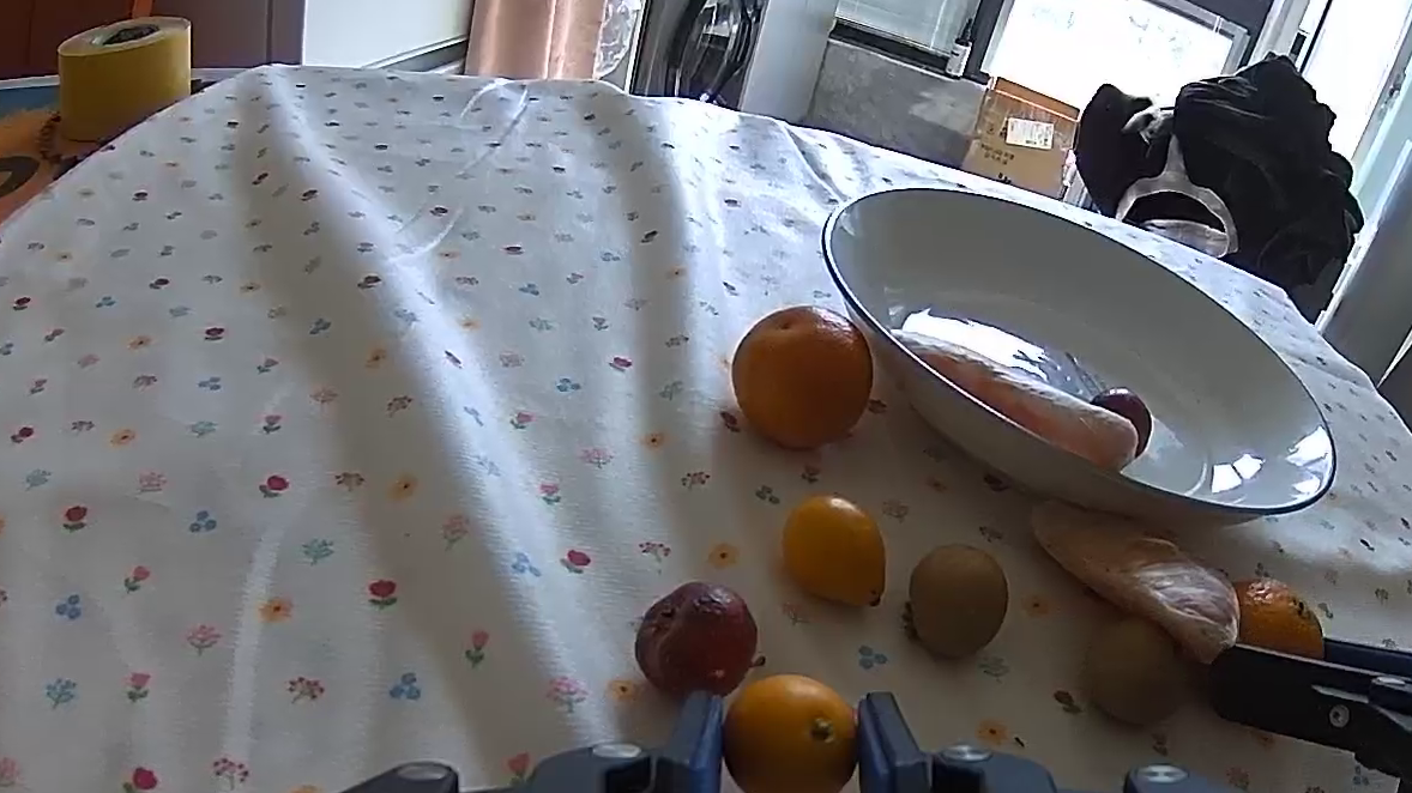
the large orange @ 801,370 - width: 4 cm
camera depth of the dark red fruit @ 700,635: 18 cm
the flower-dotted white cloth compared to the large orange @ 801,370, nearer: The flower-dotted white cloth
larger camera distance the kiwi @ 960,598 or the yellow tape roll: The yellow tape roll
